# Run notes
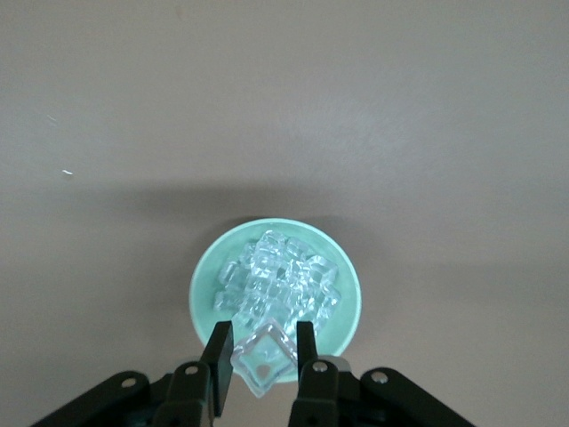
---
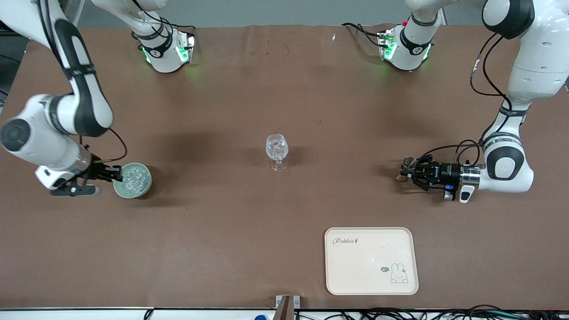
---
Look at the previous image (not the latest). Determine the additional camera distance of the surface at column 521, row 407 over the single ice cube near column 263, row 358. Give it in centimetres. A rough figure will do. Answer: Looks like 15 centimetres.
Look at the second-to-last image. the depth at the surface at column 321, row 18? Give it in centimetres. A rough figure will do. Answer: 29 centimetres, roughly.
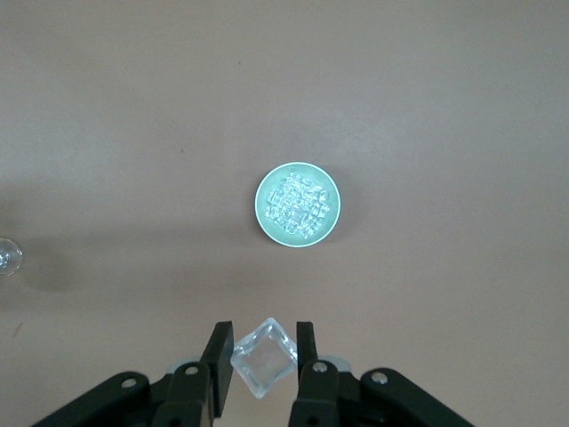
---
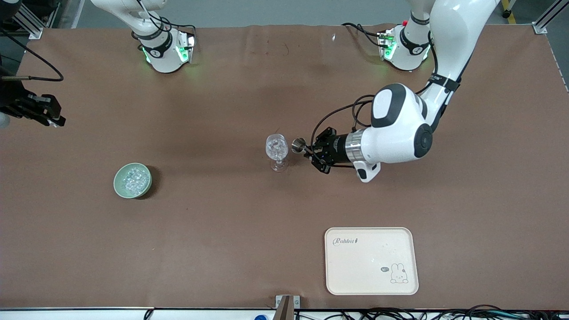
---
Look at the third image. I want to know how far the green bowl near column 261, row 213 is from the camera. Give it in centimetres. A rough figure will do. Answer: Depth: 57 centimetres.
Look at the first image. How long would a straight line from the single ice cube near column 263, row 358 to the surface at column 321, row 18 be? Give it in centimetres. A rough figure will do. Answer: It's about 27 centimetres.
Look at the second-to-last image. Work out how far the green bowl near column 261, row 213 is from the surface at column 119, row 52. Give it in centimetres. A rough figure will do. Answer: Estimated: 36 centimetres.
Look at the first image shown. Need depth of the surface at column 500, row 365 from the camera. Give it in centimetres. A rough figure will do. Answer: 33 centimetres or so.
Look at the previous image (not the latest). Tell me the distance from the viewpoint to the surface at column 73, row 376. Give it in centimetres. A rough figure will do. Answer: Depth: 64 centimetres.
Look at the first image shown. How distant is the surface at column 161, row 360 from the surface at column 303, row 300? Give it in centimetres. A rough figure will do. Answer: I'd say 16 centimetres.
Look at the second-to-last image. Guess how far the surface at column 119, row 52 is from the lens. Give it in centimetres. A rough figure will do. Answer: It's 57 centimetres away.
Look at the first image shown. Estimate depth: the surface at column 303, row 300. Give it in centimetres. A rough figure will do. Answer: That's 30 centimetres.
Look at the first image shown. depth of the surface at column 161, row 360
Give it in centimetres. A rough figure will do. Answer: Its depth is about 34 centimetres.
